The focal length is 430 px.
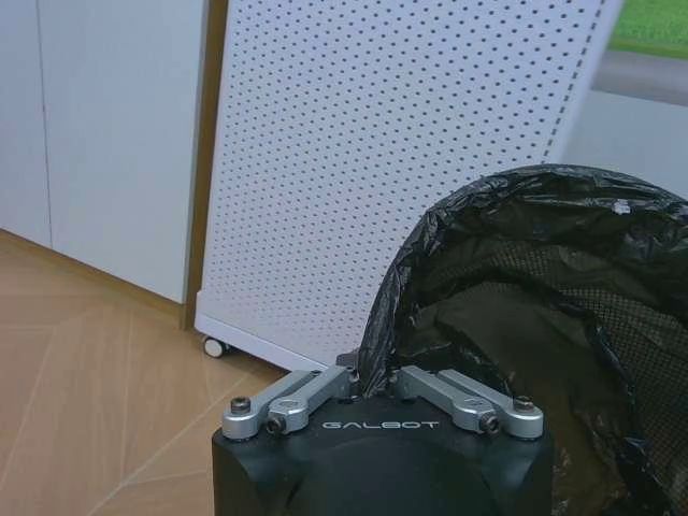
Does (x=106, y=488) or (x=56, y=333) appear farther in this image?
(x=56, y=333)

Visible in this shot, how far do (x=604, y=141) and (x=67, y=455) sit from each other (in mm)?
1114

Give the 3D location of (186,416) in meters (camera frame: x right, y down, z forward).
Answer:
(-0.268, 0.259, 0.710)

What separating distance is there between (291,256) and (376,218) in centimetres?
18.1

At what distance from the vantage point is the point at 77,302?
958 mm

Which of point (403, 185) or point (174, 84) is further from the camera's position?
point (174, 84)

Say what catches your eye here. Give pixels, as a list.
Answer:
- crinkled liner (515, 312)

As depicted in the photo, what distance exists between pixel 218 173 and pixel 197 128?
0.10m

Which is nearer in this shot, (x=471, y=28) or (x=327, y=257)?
(x=471, y=28)

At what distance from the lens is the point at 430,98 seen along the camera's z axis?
60.9 cm

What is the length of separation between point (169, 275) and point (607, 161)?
38.70 inches

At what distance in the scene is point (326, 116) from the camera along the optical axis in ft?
2.22

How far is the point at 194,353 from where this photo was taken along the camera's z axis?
88.9 centimetres

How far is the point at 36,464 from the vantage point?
1.873 ft

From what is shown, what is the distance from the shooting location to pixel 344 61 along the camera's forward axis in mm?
643

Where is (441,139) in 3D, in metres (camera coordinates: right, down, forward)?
(0.140, -0.181, 0.618)

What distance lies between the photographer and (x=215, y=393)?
785 millimetres

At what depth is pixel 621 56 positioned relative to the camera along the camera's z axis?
0.84m
